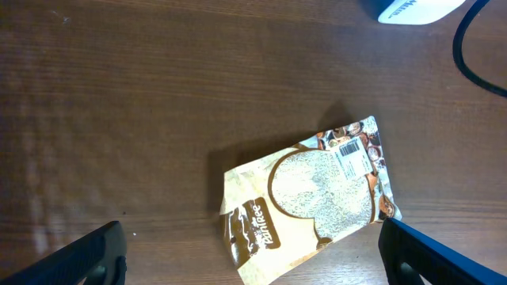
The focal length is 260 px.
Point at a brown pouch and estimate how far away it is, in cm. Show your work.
Pixel: (309, 193)
Opposite edges: (224, 237), (387, 169)
Size in the image = √((387 - 224)² + (237 - 169)²) = 177 px
True size ≈ 22.9 cm
Distance from the camera = focal length · true size / size in the image = 260 · 22.9 / 177 = 33.6 cm
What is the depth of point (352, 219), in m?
0.332
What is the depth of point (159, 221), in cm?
31.6
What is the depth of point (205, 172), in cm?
32.2
